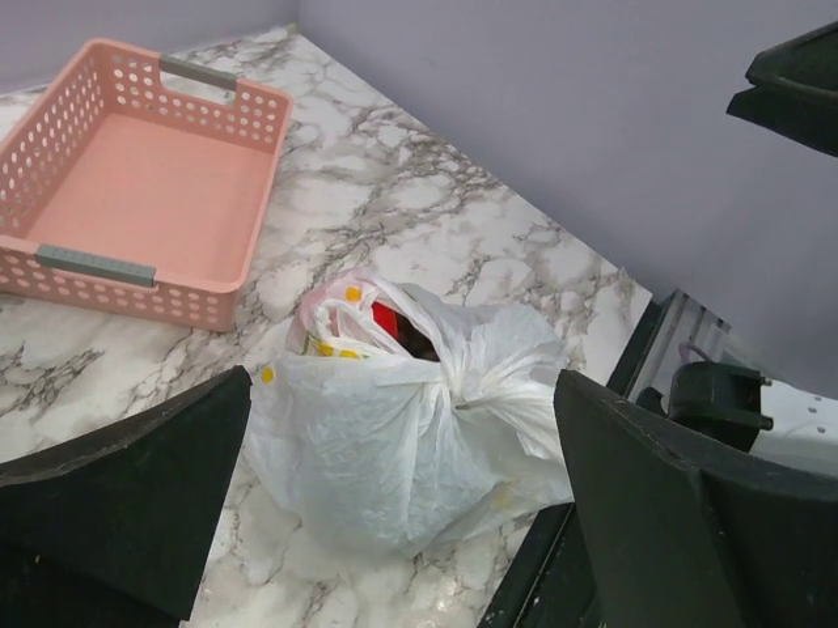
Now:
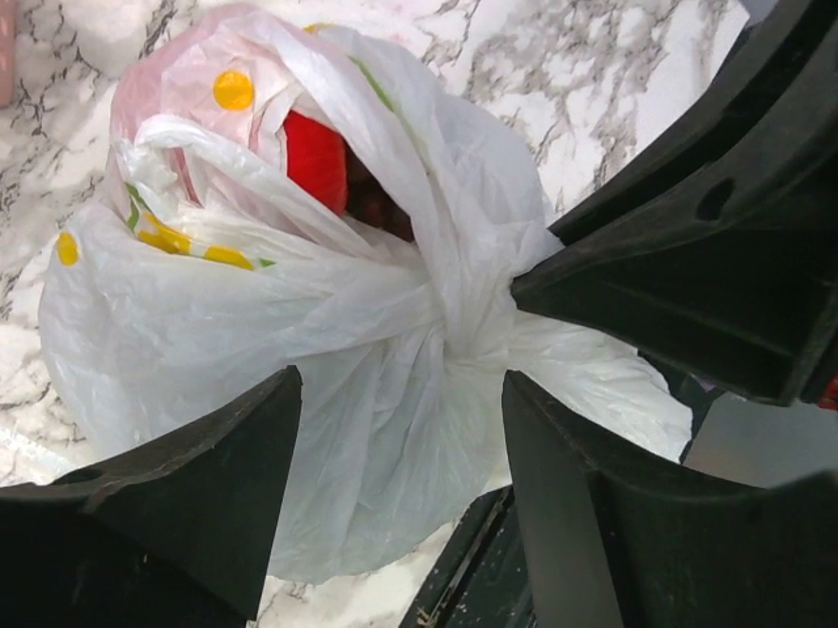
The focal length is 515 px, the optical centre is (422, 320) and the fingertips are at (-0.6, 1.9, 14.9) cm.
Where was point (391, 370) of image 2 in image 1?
[426, 404]
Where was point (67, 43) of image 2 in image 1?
[257, 308]
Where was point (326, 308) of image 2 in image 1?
[392, 371]
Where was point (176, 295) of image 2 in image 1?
[326, 371]
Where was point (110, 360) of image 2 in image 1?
[284, 425]
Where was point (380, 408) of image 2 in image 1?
[421, 424]
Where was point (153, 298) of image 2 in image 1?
[316, 375]
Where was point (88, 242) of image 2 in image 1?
[284, 362]
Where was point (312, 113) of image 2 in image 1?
[383, 300]
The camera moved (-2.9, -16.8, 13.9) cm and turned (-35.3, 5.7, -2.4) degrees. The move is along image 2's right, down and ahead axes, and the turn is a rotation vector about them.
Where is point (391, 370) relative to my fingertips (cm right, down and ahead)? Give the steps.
Match in image 1: (426, 404)
Lens distortion: small
Without the rotation = (426, 404) rotated by (35.3, -5.7, 2.4) degrees = (374, 67)
Disparity in y = 67 - 370 = -303 px
Pixels from centre = 67 - 320 = -253 px
Depth = (focal length · move down - pixels from centre · move ahead) / disparity = (515 · (-16.8) - (-253) · 13.9) / (-303) = (-8652 - (-3516.7)) / (-303) = -5135.3 / (-303) = 16.9 cm
Right of the camera = (x - centre x) · depth / focal length = (391 - 422) · 16.9 / 515 = -1.0 cm
Down from the camera = (y - centre y) · depth / focal length = (370 - 320) · 16.9 / 515 = 1.6 cm
From the fingertips = (right, down, depth) - fingertips = (-1.0, 1.6, 16.9) - (-0.6, 1.9, 14.9) = (-0.4, -0.3, 2.0) cm
If I closed now, would that point be between the fingertips? maybe
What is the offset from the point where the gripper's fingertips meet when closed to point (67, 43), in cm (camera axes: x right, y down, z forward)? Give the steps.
Match in image 1: (257, 308)
Lens distortion: small
Without the rotation = (257, 308) rotated by (35.3, -5.7, 2.4) degrees = (154, -85)
Disparity in y = -85 - 43 = -128 px
Pixels from centre = -85 - 320 = -405 px
Depth = (focal length · move down - pixels from centre · move ahead) / disparity = (515 · (-16.8) - (-405) · 13.9) / (-128) = (-8652 - (-5629.5)) / (-128) = -3022.5 / (-128) = 23.6 cm
Right of the camera ≈ -16.5 cm
Down from the camera ≈ -12.9 cm
From the fingertips = (right, down, depth) - fingertips = (-16.5, -12.9, 23.6) - (-0.6, 1.9, 14.9) = (-15.9, -14.8, 8.7) cm
If I closed now, would that point be between the fingertips? no
